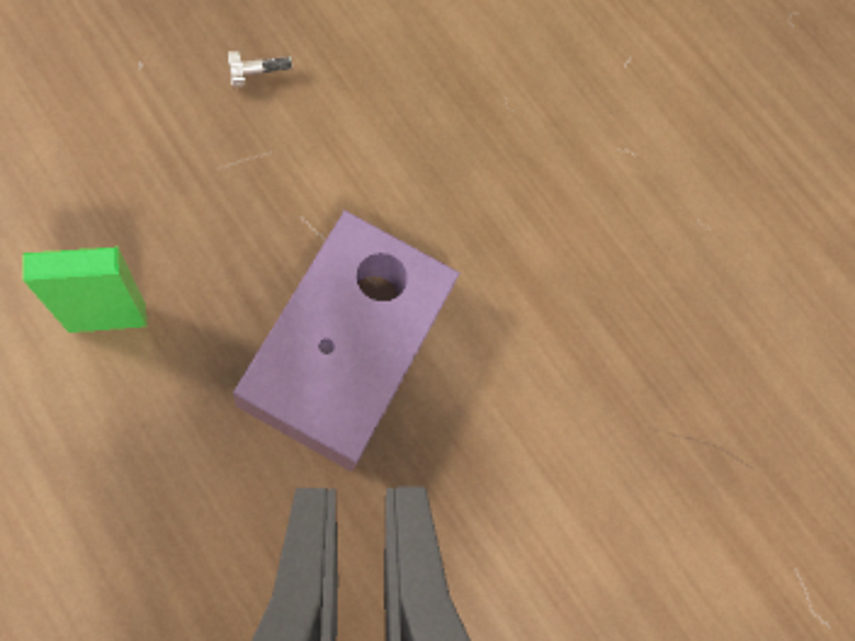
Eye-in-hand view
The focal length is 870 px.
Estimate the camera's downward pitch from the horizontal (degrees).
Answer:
72
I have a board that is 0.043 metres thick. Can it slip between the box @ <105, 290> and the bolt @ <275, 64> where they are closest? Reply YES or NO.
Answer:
YES.
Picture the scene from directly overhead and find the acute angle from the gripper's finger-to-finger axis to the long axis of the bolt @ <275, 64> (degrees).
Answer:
12
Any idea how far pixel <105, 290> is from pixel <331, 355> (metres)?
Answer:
0.066
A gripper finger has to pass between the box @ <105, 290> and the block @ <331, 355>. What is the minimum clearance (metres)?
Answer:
0.037
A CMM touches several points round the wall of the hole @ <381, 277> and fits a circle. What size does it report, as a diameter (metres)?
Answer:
0.015
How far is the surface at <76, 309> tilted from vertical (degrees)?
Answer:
0
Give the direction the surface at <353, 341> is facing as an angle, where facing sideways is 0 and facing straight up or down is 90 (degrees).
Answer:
90
